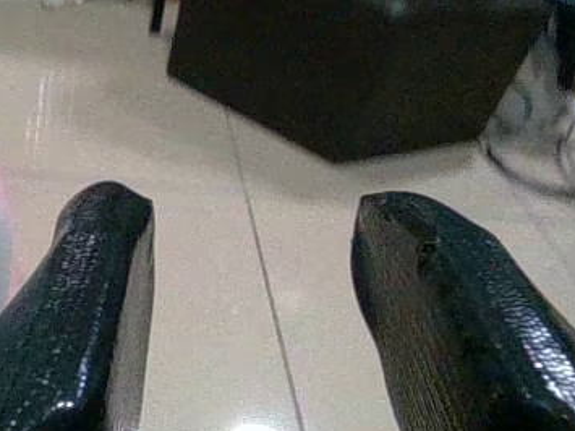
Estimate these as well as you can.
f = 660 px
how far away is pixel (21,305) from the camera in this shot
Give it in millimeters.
about 61 mm
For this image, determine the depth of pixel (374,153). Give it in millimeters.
about 1096 mm
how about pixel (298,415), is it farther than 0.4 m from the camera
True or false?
true
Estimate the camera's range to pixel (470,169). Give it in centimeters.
about 117.6 cm
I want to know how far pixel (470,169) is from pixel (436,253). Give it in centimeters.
about 114.1 cm
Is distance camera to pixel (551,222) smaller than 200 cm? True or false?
true
